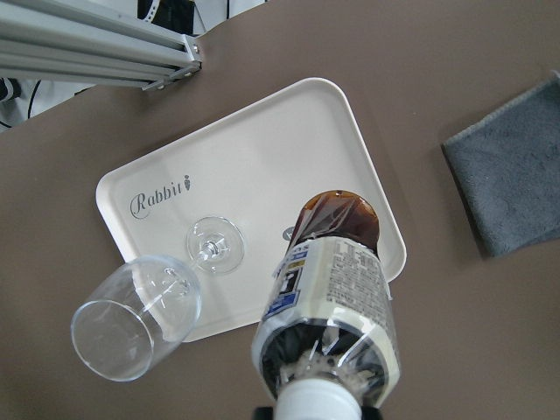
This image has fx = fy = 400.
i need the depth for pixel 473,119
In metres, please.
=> Roughly 0.377 metres from the viewpoint.
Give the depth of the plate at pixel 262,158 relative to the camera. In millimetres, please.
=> 428 millimetres, roughly.
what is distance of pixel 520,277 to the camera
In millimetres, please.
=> Around 403 millimetres.
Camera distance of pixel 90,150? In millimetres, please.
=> I'd say 469 millimetres.
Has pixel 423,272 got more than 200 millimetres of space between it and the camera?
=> yes
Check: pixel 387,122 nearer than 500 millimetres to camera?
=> yes
